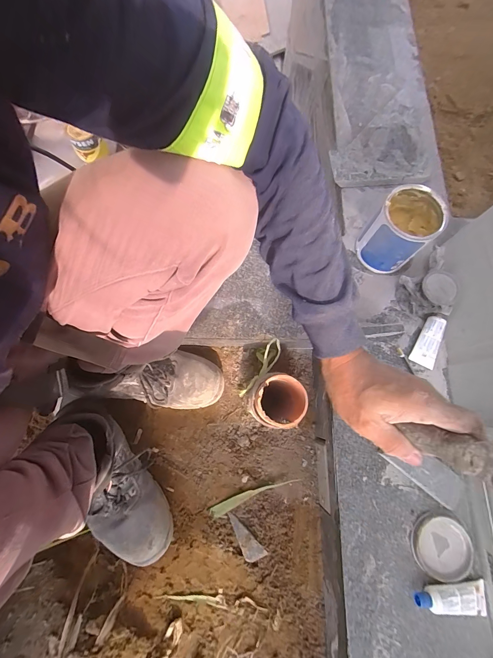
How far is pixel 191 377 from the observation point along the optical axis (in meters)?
0.529

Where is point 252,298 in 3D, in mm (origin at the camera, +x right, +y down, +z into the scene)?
(12, -57, 544)

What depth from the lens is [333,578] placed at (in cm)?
47.2

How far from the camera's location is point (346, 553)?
1.460 feet

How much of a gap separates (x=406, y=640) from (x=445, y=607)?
7.5 centimetres

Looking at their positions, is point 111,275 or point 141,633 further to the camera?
point 141,633

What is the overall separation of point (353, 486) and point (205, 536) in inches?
11.10

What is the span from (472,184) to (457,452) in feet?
2.933

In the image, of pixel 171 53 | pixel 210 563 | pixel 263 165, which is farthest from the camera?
pixel 210 563

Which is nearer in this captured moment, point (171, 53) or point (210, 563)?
point (171, 53)

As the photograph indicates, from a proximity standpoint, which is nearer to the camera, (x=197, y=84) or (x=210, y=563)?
(x=197, y=84)

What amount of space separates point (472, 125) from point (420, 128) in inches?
14.89

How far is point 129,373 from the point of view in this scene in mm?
447

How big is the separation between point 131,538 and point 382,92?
105.3 cm

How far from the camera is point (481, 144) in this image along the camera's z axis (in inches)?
33.44

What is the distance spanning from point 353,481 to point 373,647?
0.218m

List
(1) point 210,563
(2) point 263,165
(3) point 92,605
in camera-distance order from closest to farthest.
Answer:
1. (2) point 263,165
2. (3) point 92,605
3. (1) point 210,563

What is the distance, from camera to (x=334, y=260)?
26.6cm

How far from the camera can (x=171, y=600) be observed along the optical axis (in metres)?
0.490

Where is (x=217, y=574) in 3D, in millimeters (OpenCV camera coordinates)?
(-52, 441, 518)

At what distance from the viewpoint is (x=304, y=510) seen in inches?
21.59

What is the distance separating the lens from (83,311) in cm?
29.0

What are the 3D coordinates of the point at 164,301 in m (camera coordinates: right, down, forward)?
(-0.078, -0.027, 0.275)
